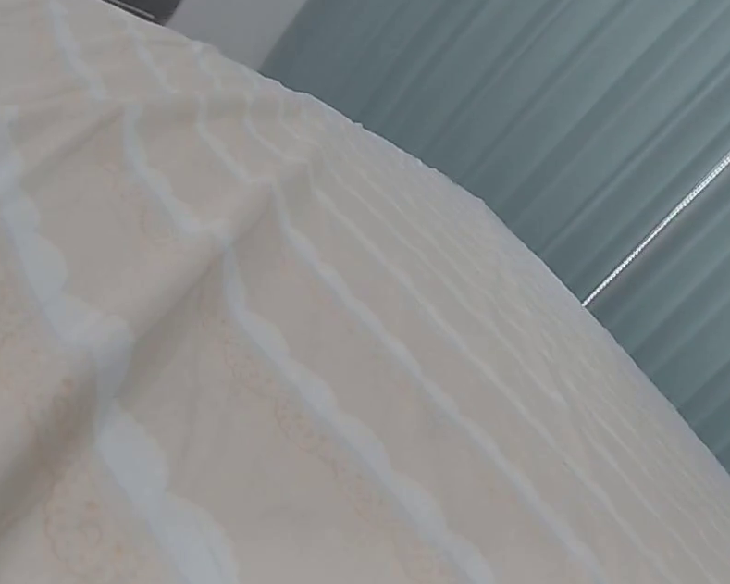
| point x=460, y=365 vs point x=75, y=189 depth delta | 10 cm |
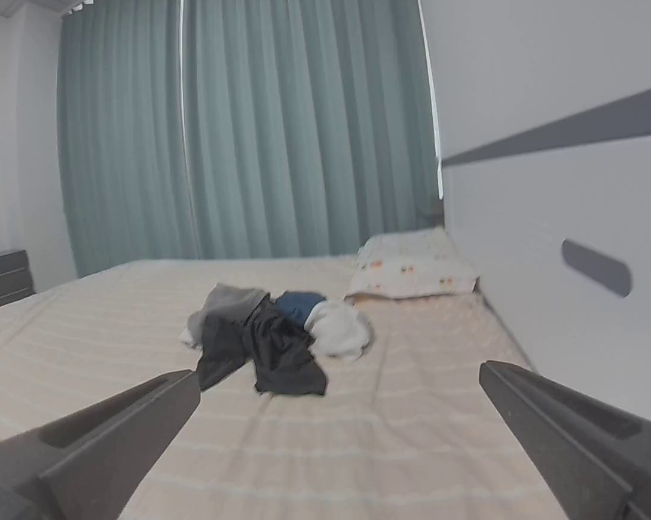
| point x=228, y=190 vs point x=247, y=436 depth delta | 157 cm |
